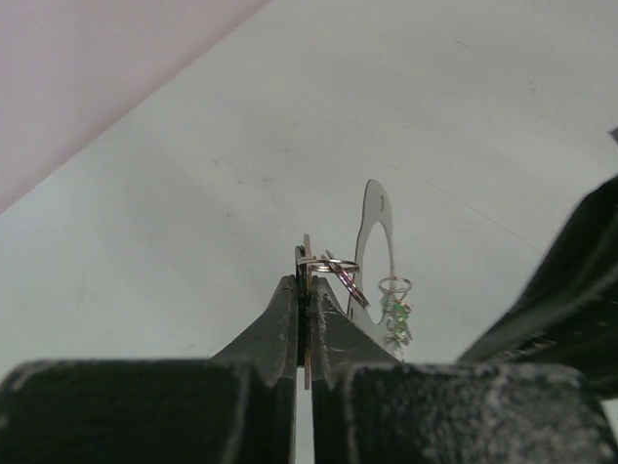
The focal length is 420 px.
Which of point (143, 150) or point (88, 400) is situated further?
point (143, 150)

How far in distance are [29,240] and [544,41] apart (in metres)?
0.713

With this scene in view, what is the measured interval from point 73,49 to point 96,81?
0.051 metres

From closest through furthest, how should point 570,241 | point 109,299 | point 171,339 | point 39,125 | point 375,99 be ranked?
1. point 570,241
2. point 171,339
3. point 109,299
4. point 375,99
5. point 39,125

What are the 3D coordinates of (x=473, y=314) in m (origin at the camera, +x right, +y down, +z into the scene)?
(0.153, 0.076, 0.388)

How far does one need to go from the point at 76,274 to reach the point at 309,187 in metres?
0.307

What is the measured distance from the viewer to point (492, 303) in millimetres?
388

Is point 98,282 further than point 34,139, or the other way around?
point 34,139

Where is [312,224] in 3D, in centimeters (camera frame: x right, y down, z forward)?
(0.4, -0.9, 47.2)

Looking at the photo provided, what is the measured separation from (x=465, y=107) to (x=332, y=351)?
482 mm

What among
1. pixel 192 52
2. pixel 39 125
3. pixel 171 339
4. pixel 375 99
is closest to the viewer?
pixel 171 339

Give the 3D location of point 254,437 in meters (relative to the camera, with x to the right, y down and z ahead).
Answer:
(-0.006, 0.021, 0.043)

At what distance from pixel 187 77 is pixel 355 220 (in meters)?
0.370

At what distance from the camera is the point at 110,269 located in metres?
0.510

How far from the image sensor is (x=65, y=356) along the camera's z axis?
0.470 meters

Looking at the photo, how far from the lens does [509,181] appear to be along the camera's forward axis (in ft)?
1.444

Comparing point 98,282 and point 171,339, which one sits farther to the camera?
point 98,282

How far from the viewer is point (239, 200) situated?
0.512m

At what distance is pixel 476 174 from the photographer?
45.3 centimetres

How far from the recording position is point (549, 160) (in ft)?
1.444

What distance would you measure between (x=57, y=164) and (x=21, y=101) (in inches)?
4.06

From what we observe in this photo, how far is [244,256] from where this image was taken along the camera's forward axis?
0.474 m

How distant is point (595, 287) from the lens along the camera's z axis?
0.327 feet
